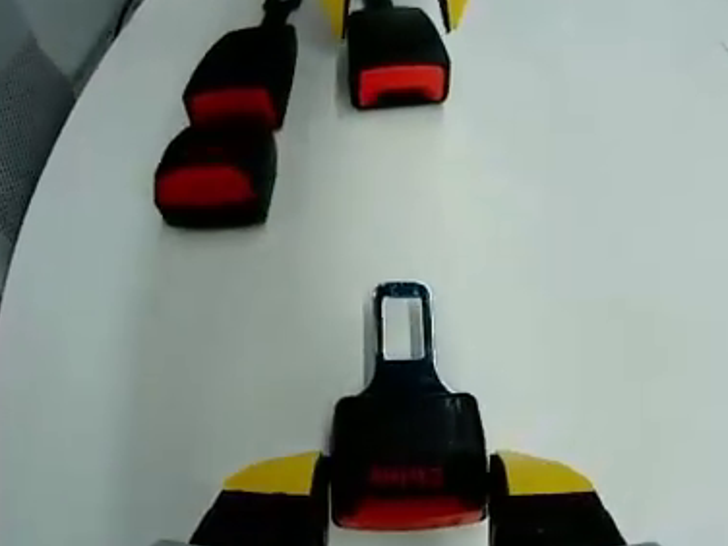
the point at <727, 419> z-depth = 5 in
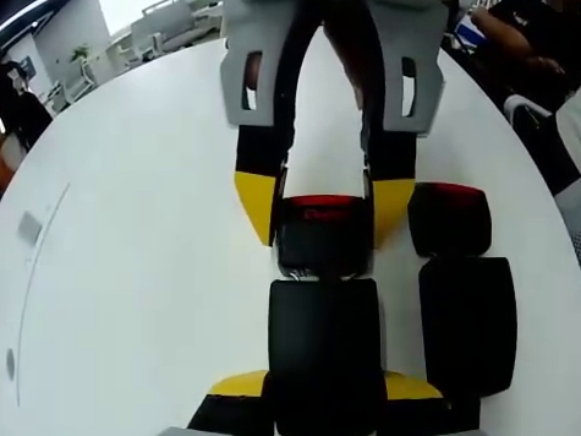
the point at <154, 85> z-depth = 15 in
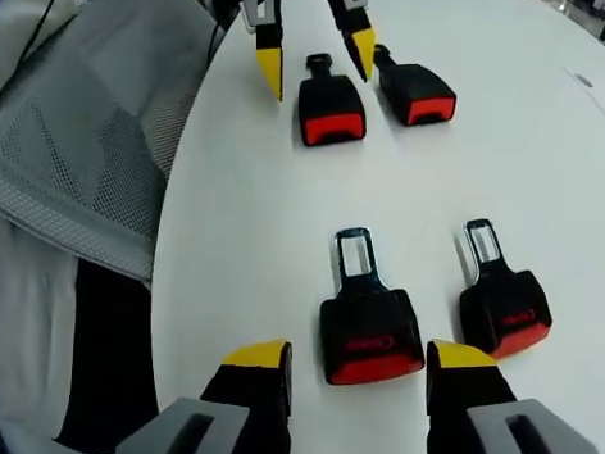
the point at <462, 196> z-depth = 7 in
